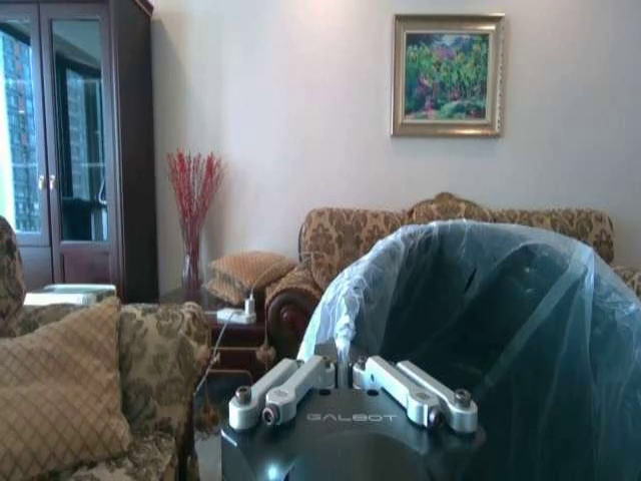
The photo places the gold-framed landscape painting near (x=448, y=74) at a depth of 242 centimeters.
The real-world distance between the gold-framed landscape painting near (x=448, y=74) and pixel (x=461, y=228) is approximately 248 centimeters.
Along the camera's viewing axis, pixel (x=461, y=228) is 28 centimeters out.
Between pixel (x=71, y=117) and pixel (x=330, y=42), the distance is 181 centimeters.
